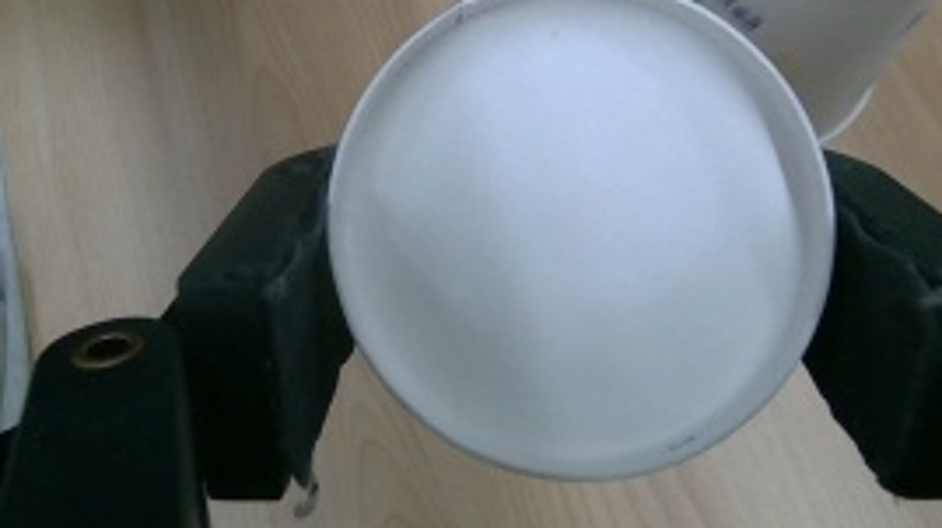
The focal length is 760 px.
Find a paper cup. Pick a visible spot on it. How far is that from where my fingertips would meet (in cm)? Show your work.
Where the fingertips would meet: pixel (562, 218), depth ~ 11.2 cm
Paper cup: pixel (583, 204), depth ~ 8.5 cm
Ahead = object depth - fingertip depth = 8.5 - 11.2 = -2.7 cm
Right of the fingertips ~ 0.0 cm
Down from the fingertips ~ -0.4 cm
Straight-line distance = sqrt(ahead**2 + right**2 + down**2) = sqrt((-2.7)**2 + 0.0**2 + (-0.4)**2) = 2.7 cm
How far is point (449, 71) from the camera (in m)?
0.087
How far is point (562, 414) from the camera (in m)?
0.081
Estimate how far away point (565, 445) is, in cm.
8.1
